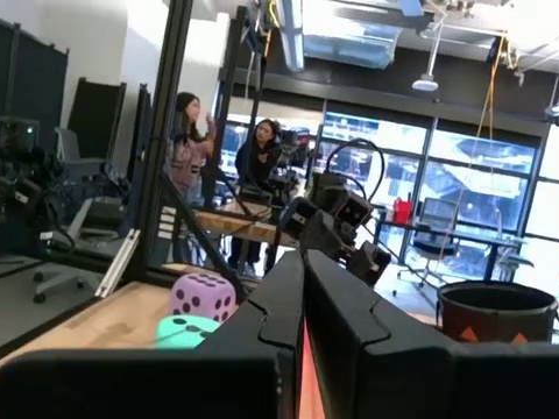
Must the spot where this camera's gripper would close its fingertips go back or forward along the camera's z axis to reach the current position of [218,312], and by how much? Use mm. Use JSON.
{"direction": "forward", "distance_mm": 496}

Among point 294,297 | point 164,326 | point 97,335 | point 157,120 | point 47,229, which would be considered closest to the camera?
point 294,297

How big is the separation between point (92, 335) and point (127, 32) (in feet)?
12.39

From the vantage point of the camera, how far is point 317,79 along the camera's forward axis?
4.68m

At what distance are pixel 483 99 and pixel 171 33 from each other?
4.62m

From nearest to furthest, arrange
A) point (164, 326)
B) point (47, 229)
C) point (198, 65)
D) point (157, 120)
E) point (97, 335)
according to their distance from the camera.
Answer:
point (164, 326) < point (97, 335) < point (157, 120) < point (47, 229) < point (198, 65)

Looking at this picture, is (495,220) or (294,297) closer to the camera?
(294,297)

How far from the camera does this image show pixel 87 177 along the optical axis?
0.92 meters

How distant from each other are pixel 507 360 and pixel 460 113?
16.563 feet

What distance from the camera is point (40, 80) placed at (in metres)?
3.05

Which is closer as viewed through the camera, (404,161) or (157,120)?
(157,120)

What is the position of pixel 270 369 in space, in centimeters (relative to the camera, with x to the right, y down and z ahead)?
(-0.1, 1.5, 3.6)

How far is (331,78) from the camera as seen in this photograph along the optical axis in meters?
4.66

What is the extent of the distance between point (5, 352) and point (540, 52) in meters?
4.93

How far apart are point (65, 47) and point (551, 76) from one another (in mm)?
5172

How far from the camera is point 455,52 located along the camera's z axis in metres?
4.35

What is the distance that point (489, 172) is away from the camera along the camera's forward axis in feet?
14.75

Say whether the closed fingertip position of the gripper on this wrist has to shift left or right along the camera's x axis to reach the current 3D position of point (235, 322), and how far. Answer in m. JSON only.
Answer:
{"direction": "left", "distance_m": 0.017}

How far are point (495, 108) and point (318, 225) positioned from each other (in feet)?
15.48

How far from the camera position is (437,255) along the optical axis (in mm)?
4533

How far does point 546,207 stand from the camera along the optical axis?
4.42 metres

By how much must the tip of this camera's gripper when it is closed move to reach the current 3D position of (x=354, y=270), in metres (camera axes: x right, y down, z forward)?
(0.105, 0.075, 0.474)

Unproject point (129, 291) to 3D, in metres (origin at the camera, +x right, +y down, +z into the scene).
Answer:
(-0.285, 0.156, 0.720)

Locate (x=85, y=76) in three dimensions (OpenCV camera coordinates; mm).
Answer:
(-1844, -1269, 3565)

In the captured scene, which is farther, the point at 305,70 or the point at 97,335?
the point at 305,70

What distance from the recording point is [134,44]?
371.6 cm

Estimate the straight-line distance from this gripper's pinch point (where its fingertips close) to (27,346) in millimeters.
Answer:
514
